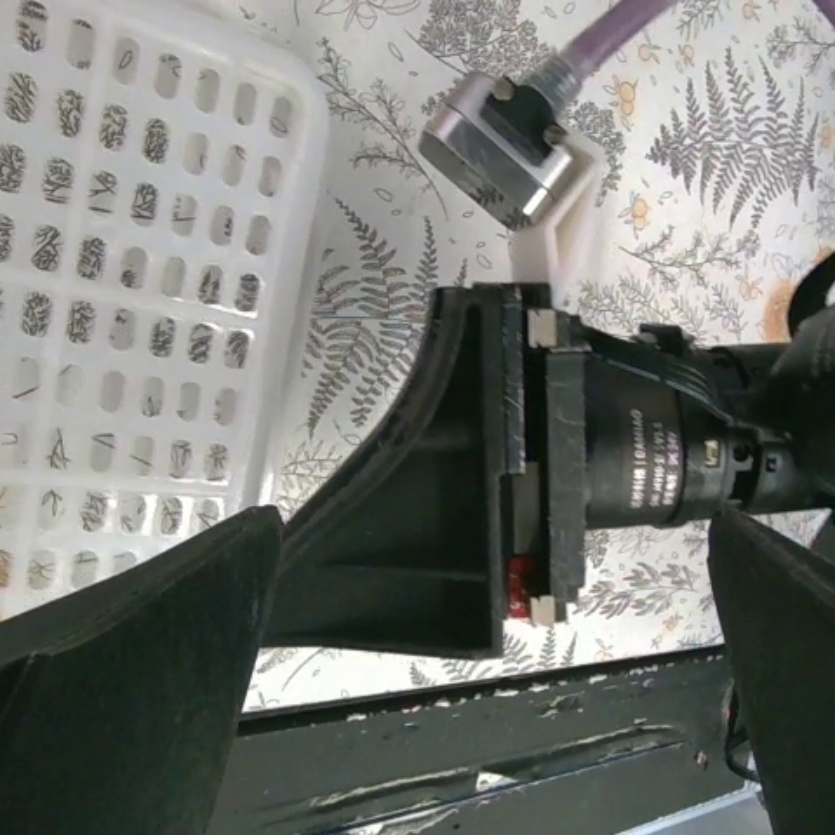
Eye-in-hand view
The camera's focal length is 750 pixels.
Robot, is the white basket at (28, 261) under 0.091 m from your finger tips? No
